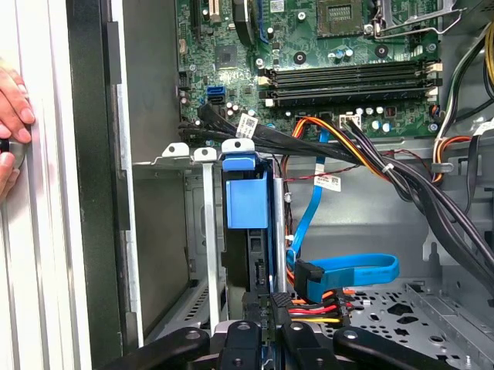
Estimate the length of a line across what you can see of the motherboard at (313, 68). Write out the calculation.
Physical size ~ 23.9 cm
Edges: (179, 68), (441, 68)
Size in the image = 441 - 179 = 262 px
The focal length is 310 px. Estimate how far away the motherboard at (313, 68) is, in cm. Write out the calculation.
Depth = focal length * physical size / size in the image = 310 * 23.9 / 262 = 28.3 cm
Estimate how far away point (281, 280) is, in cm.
17.4
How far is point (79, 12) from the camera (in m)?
0.15
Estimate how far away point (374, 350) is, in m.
0.09
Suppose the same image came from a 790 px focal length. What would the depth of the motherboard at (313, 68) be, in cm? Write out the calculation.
Depth = focal length * physical size / size in the image = 790 * 23.9 / 262 = 72.1 cm
